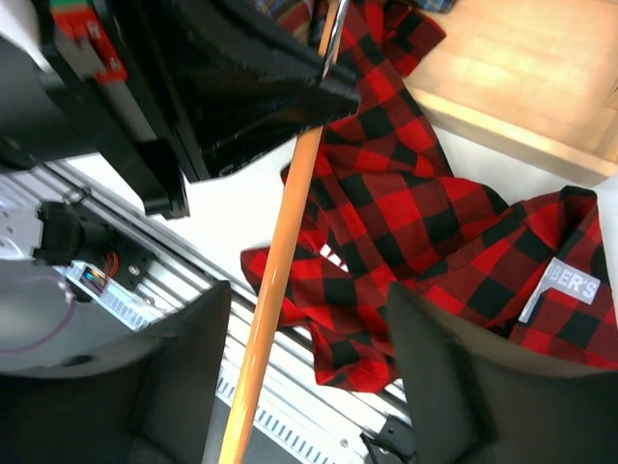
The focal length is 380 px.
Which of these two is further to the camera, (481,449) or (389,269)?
(389,269)

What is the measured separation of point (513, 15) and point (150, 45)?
547mm

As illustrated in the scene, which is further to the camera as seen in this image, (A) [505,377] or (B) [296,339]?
(B) [296,339]

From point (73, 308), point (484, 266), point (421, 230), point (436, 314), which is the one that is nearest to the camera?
point (436, 314)

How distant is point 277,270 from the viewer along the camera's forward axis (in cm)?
17.5

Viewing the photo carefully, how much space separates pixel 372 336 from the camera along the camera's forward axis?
1.446ft

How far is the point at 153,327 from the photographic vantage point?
0.09 meters

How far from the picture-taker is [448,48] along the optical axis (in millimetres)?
504

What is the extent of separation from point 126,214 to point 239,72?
0.57 meters

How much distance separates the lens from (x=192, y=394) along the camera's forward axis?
9.2 centimetres

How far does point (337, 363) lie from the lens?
490 millimetres

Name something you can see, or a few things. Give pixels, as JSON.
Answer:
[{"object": "orange hanger", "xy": [281, 251]}]

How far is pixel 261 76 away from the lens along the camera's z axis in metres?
0.13

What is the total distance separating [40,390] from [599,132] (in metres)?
0.56

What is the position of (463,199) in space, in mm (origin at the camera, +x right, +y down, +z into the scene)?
(170, -41, 424)

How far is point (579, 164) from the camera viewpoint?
40.8 cm

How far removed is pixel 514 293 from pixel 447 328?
34.4 cm

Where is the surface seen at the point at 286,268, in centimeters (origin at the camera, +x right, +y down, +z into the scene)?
(-1.2, 1.5, 17.7)
